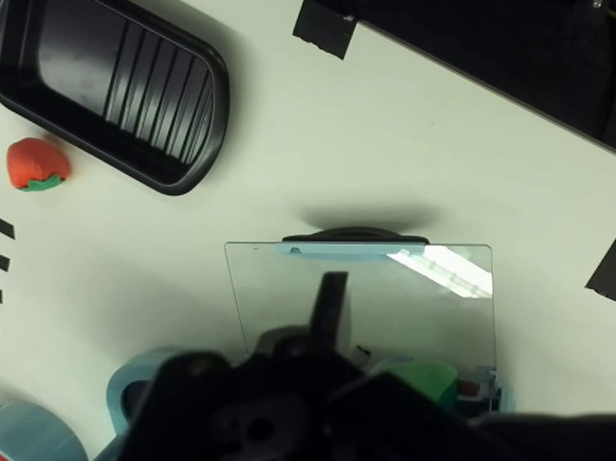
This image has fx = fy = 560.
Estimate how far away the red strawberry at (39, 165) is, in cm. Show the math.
True size ≈ 5.2 cm
Edge pixels: (39, 139), (39, 190)
Apparent size = 190 - 139 = 51 px
Depth = focal length · true size / apparent size = 560 · 5.2 / 51 = 57.1 cm
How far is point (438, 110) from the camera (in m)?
0.474
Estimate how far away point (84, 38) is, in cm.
53.3
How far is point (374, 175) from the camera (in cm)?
51.0
